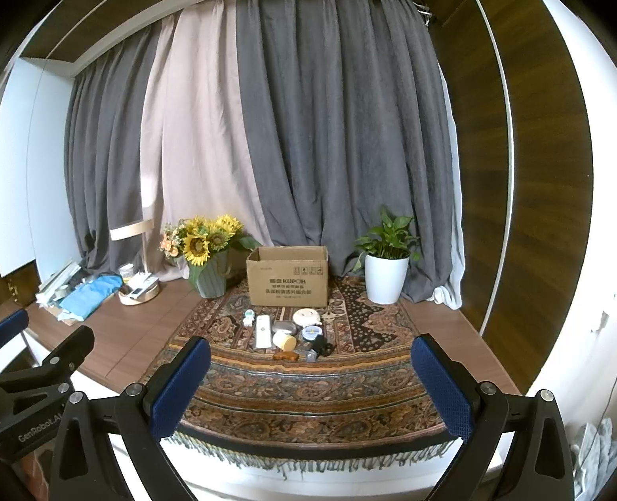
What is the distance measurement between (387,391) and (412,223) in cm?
51.5

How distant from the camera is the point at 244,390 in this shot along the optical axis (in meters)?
0.404

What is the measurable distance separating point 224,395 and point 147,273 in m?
0.697

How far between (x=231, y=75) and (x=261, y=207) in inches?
21.57

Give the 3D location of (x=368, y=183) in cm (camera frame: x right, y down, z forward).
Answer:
(19.9, -22.2, 77.2)

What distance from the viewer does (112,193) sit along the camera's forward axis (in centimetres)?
77.3

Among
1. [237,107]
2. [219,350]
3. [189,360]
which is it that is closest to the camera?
[189,360]

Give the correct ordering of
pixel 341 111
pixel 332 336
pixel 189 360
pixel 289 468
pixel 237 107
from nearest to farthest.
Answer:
1. pixel 189 360
2. pixel 289 468
3. pixel 332 336
4. pixel 341 111
5. pixel 237 107

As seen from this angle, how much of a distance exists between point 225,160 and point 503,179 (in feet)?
2.770

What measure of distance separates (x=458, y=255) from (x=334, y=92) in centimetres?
64.0

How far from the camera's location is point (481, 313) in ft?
1.740

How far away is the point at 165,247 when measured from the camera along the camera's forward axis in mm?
656

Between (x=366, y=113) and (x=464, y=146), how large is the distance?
33.1 centimetres

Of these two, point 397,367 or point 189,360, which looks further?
point 397,367

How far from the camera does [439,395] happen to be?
72 mm

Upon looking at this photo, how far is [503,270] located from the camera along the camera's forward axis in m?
0.453

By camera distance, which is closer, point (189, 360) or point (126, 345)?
point (189, 360)

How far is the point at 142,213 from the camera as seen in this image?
86.2 cm

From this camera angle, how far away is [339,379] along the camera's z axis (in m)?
0.432

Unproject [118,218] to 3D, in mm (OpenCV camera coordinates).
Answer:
(-818, -154, 813)

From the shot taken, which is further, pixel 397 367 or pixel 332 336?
pixel 332 336

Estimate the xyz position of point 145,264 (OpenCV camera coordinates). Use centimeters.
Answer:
(-68.2, 4.7, 86.0)

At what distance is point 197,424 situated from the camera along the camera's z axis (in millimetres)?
315
